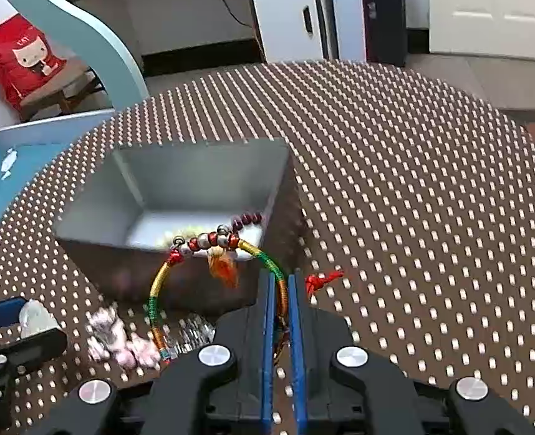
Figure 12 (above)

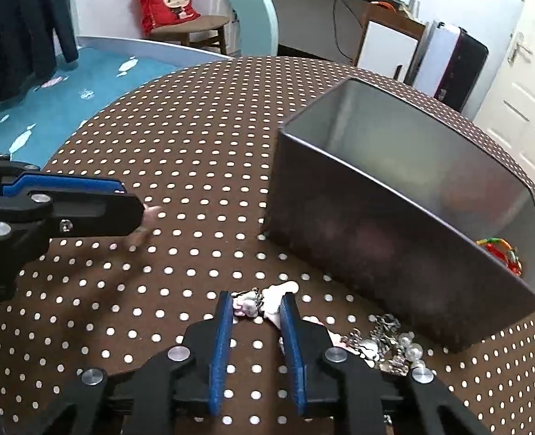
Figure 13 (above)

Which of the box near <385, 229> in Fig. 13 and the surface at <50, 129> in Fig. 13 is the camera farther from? The surface at <50, 129> in Fig. 13.
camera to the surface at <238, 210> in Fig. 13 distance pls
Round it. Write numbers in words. Seventeen centimetres.
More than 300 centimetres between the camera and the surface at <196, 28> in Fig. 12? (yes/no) No.
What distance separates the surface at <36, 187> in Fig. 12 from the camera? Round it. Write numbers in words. Thirty-nine centimetres.
